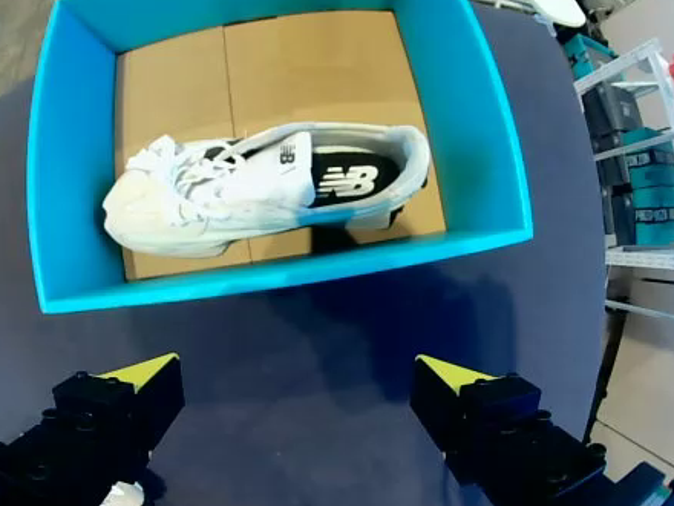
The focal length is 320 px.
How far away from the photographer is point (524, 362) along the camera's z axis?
0.368 meters

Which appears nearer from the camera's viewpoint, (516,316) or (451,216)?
(451,216)

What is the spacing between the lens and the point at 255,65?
12.10 inches

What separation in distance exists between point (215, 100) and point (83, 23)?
18.9 centimetres

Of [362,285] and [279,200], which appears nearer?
[279,200]

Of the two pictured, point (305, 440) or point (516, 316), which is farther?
point (516, 316)

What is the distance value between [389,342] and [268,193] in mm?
218

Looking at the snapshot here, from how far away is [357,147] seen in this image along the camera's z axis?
270 mm

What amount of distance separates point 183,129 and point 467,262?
34.8 centimetres

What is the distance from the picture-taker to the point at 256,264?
0.281 m

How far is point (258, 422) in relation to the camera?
0.326 m

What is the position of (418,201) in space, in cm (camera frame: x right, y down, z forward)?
(8.9, -5.5, 33.9)

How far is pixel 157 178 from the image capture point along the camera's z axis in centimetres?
21.1

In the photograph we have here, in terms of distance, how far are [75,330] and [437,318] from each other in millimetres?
433

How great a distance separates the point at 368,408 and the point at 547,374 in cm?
27.7

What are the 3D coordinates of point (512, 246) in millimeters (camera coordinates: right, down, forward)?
(216, -7, 356)

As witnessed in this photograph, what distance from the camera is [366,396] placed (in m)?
0.340

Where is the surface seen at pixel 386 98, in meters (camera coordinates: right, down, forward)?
(0.059, -0.170, 0.329)

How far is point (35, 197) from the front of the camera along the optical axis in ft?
0.525

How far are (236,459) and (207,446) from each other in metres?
0.039

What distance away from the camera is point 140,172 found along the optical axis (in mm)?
237
